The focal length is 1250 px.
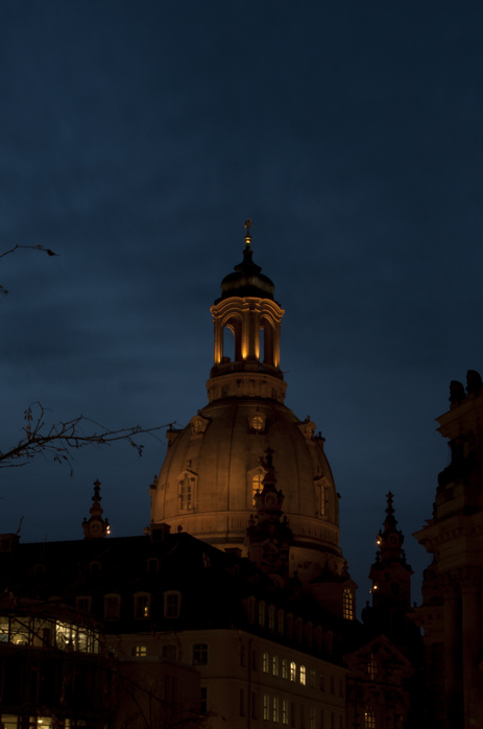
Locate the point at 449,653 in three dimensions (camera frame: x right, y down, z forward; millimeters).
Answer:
(8011, 11120, 47810)

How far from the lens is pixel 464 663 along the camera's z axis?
46677 mm

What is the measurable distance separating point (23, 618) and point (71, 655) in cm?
249

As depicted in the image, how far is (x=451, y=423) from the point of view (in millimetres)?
50186

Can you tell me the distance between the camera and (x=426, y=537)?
49.9 meters

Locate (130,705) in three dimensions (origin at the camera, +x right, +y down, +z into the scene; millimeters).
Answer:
(-5905, 18176, 65932)

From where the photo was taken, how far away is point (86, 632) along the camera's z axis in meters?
12.0

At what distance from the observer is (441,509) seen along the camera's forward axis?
49044 mm

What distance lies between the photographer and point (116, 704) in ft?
45.6

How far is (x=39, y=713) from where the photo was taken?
15.8m

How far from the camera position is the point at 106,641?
11176mm

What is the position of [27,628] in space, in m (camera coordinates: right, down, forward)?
(-1.81, 2.23, 10.48)

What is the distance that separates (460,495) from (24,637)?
123ft

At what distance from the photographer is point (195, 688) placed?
72477 mm
